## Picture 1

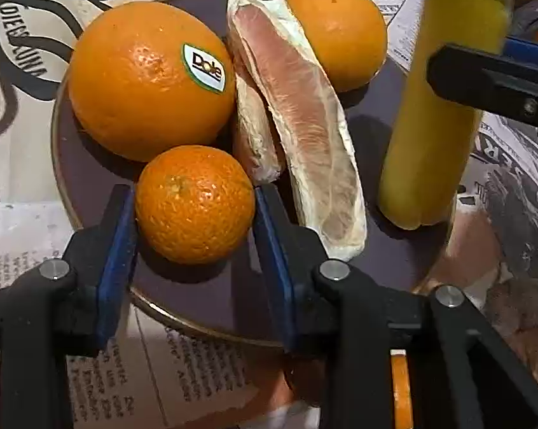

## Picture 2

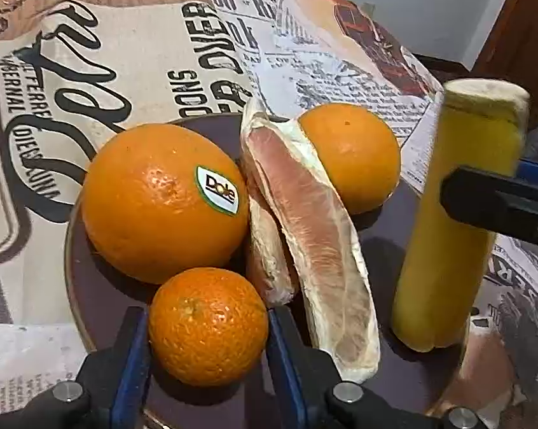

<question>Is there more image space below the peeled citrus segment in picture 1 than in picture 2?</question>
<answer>Yes</answer>
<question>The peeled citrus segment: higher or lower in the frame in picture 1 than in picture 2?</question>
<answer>Higher</answer>
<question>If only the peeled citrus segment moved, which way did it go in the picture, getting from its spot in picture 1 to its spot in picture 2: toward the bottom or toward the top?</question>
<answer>Toward the bottom</answer>
